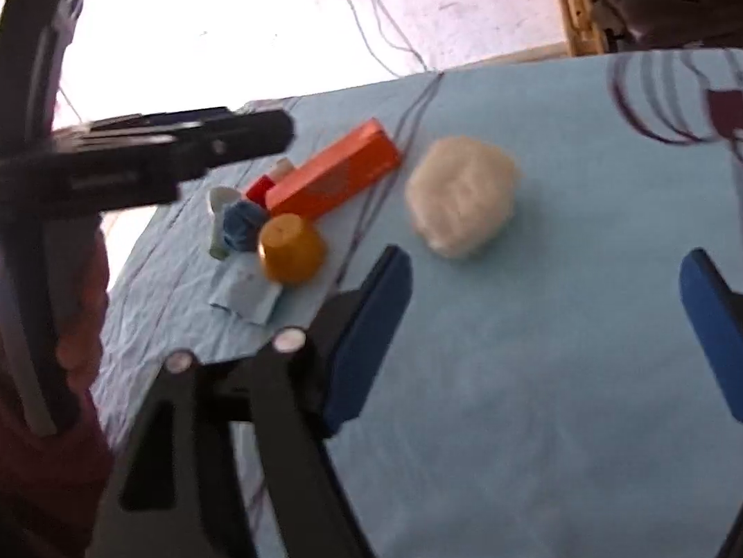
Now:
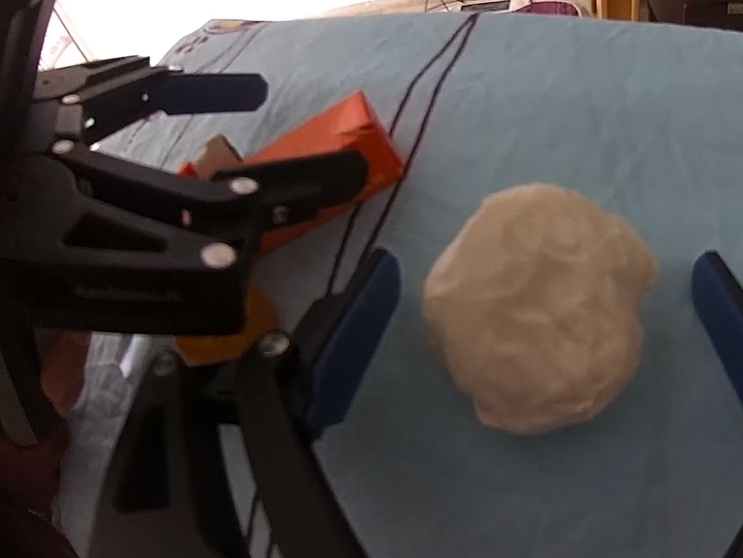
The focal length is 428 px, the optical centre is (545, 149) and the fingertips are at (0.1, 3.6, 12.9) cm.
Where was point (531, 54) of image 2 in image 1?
[473, 90]
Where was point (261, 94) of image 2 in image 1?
[291, 123]
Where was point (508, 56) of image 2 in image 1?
[464, 91]
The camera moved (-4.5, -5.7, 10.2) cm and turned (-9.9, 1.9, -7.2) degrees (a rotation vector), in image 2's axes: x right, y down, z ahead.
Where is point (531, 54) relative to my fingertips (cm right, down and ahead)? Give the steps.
Match in image 1: (473, 90)
Lens distortion: small
With the camera's turn undone = (473, 90) rotated by (9.9, -1.9, 7.2) degrees = (468, 2)
Shift in x = 468 − 531 = -63 px
Pixels from centre = 468 − 545 = -77 px
Depth = (focal length × move right − pixels from centre × move ahead) / shift = (428 × (-4.5) − (-77) × 10.2) / (-63) = (-1926 − (-785.4)) / (-63) = -1140.6 / (-63) = 18.1 cm
Right of the camera = (x − centre x) × depth / focal length = (531 − 545) × 18.1 / 428 = -0.6 cm
Down from the camera = (y − centre y) × depth / focal length = (54 − 149) × 18.1 / 428 = -4.0 cm
Offset = (right, down, depth) − fingertips = (-0.6, -4.0, 18.1) − (0.1, 3.6, 12.9) = (-0.7, -7.6, 5.2) cm
Is that point where the fingertips would close? no
